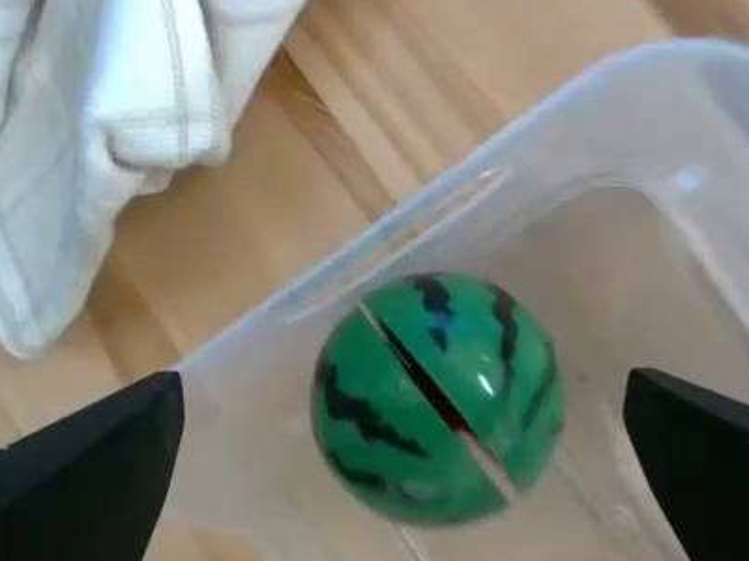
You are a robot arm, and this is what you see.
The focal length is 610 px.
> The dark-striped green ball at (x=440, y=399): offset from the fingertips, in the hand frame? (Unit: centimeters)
0.7 to the right, then 0.9 down, then 1.4 forward
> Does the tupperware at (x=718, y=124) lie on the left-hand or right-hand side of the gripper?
right
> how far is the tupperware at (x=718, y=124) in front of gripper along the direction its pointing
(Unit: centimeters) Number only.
7.3
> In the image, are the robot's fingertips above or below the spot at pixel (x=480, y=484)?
above
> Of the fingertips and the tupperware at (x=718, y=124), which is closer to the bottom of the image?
the fingertips
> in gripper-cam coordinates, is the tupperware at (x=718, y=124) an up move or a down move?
up
